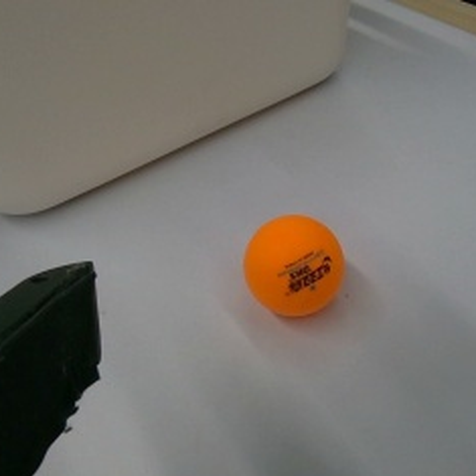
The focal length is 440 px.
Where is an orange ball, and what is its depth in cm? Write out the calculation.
Pixel: (294, 256)
Opposite edges: (244, 265), (343, 265)
Apparent span = 343 - 244 = 99 px
Physical span ~ 3.8 cm
Depth = focal length * physical span / apparent span = 440 * 3.8 / 99 = 16.9 cm
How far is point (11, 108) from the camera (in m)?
0.182
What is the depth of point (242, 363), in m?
0.171
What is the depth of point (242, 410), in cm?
16.0
